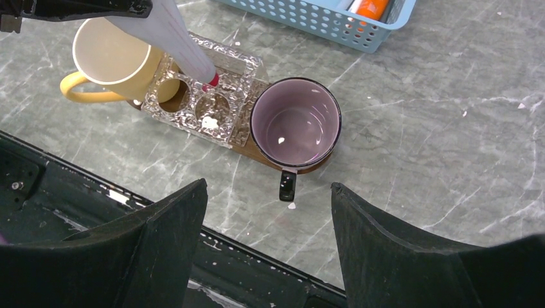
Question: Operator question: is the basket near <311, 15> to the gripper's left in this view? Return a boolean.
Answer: false

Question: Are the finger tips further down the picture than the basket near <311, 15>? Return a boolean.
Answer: True.

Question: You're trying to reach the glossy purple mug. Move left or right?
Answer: From what I can see, right.

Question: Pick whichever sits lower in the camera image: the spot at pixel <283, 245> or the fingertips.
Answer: The spot at pixel <283, 245> is lower in the camera image.

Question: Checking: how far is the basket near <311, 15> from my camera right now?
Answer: I'd say 34.7 cm.

